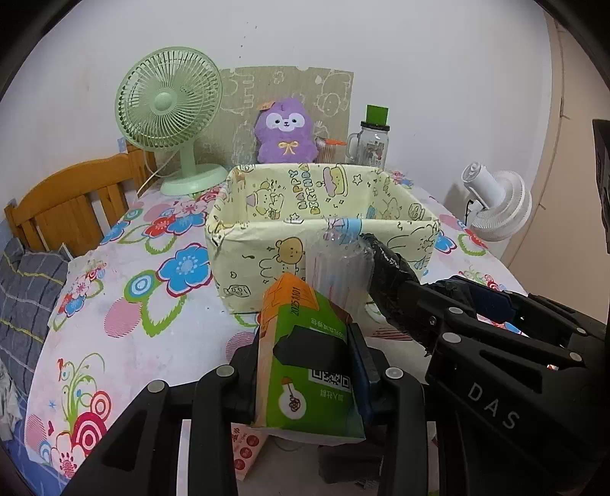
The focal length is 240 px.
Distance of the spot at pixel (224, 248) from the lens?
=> 15.7 cm.
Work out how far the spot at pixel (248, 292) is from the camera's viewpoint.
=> 19.0 cm.
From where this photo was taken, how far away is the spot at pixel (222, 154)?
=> 56.7 cm.
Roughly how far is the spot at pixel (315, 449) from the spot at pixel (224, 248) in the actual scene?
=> 15.8 cm.
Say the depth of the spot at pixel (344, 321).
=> 11.4 cm.
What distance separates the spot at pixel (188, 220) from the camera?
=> 35.3 cm.
